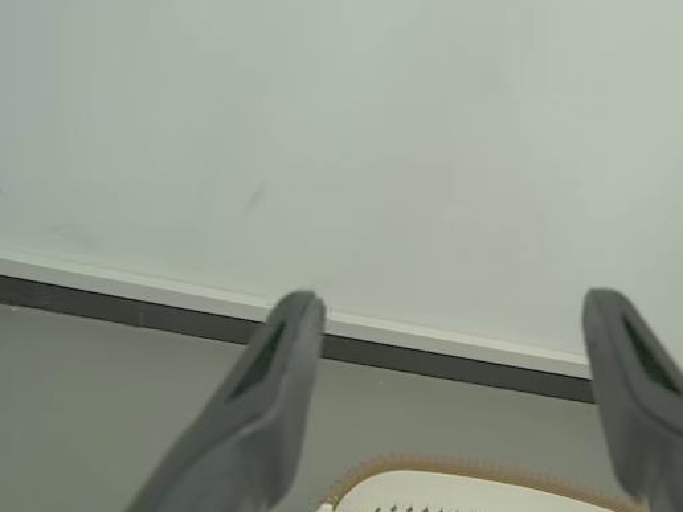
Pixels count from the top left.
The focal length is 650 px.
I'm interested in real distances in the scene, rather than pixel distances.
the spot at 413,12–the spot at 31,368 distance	0.53 meters
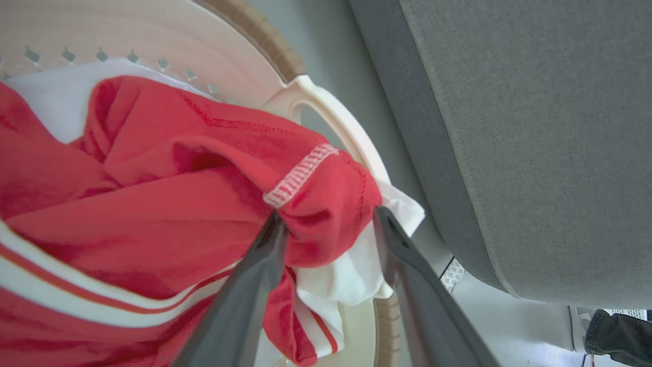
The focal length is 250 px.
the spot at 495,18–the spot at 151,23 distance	0.25 meters
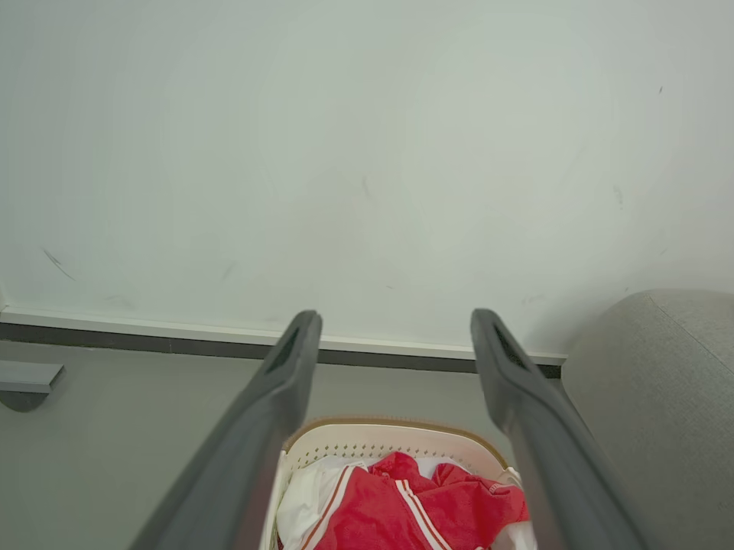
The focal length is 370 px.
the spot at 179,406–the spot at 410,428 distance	0.40 meters
